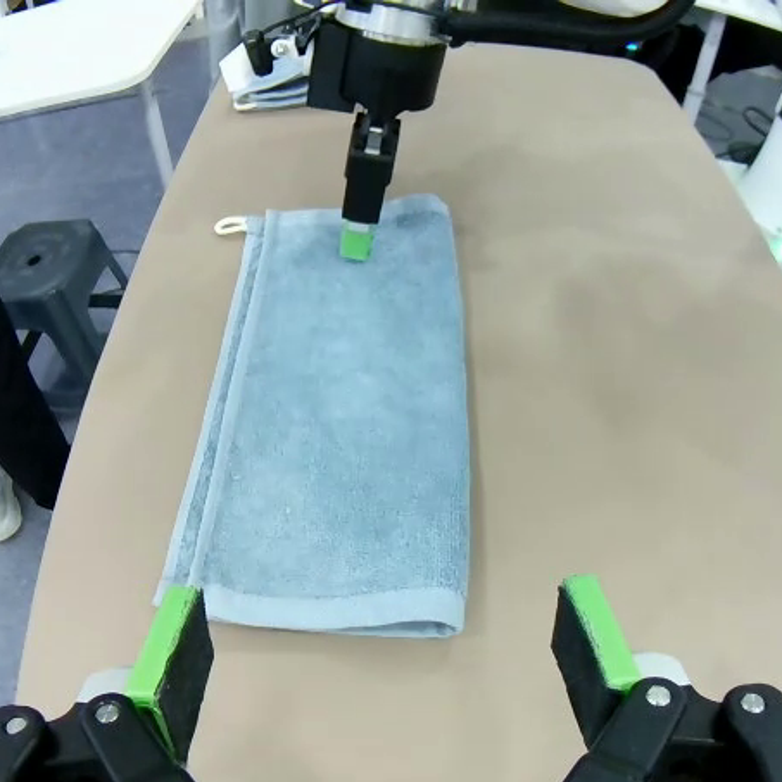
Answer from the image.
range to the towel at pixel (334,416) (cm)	40.8
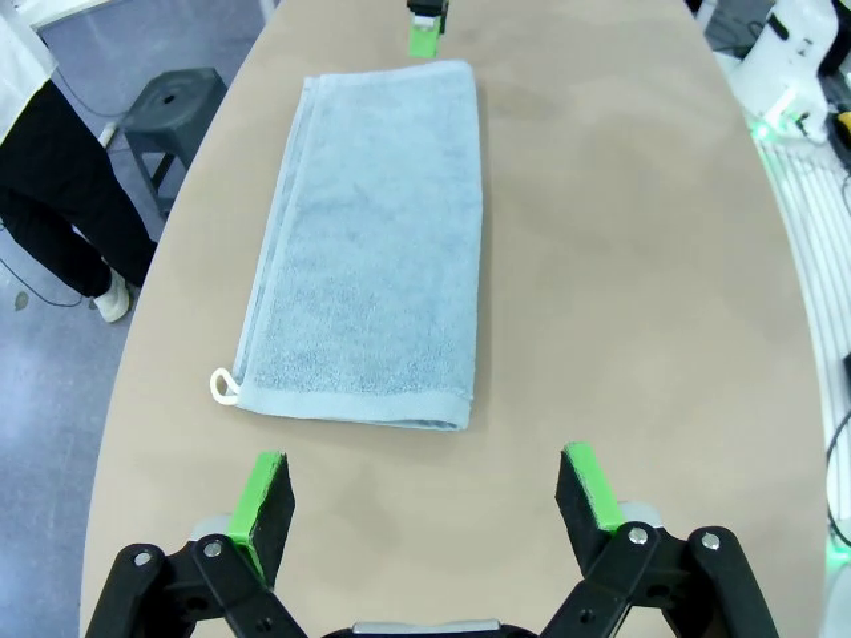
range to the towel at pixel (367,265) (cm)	36.5
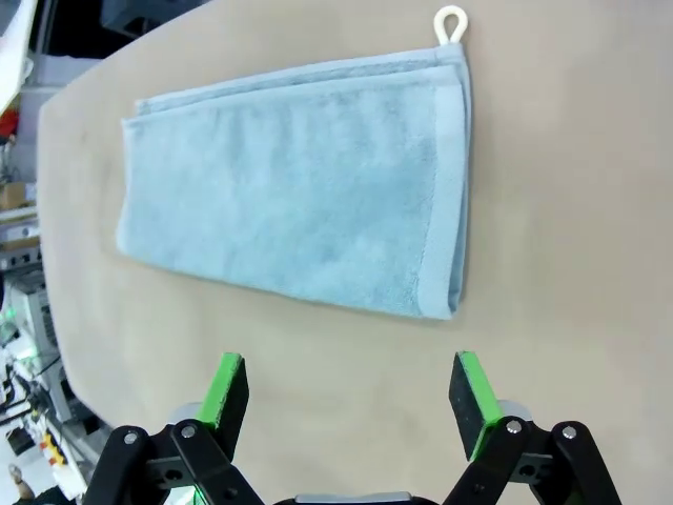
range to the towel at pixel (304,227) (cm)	28.4
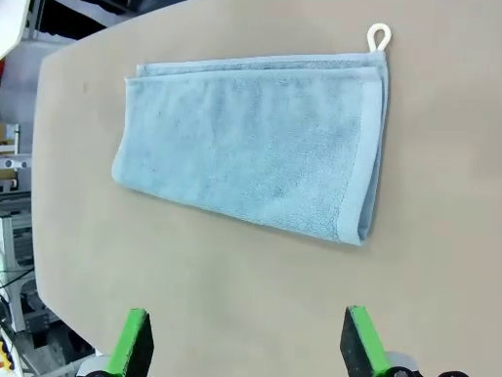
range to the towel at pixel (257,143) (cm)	36.0
